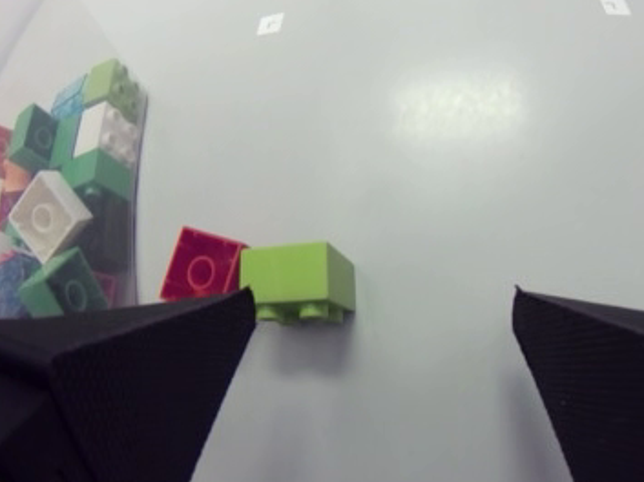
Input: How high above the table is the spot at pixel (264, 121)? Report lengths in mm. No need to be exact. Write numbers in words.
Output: zero millimetres
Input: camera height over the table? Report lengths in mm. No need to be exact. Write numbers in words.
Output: one hundred fifty millimetres
